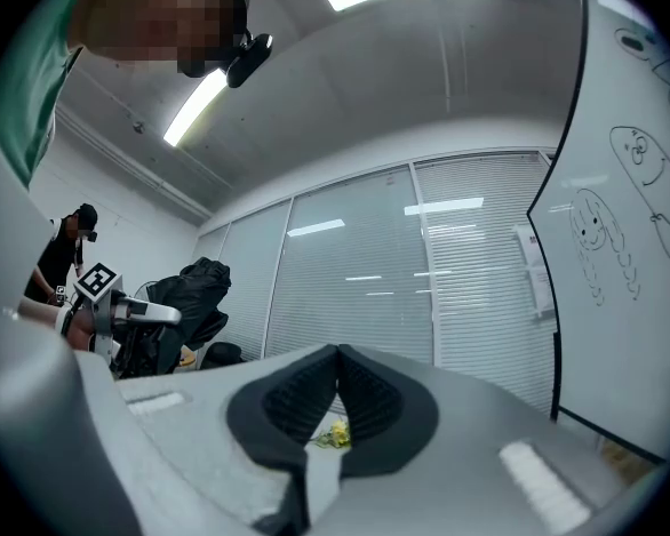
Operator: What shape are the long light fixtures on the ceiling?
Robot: The ceiling lights are long, narrow rectangles.
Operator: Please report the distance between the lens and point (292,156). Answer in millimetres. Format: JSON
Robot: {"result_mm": 2021}
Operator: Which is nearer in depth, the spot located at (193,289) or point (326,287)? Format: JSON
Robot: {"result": "spot located at (193,289)"}
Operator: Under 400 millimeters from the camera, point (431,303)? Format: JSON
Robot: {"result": false}
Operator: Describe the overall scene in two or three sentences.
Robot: A wide-angle view from a gripper with dark jaws shows an indoor room with white walls and large windows covered by blinds. A whiteboard with marker doodles stands on the right, while a person in a dark cap is in the background on the left and part of another person in green is close by at the top left. Long lights shine from the ceiling.
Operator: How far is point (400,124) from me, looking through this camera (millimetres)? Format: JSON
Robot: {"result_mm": 1384}
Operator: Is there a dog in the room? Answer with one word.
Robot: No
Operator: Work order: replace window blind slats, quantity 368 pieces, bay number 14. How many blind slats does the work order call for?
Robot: 368 pieces
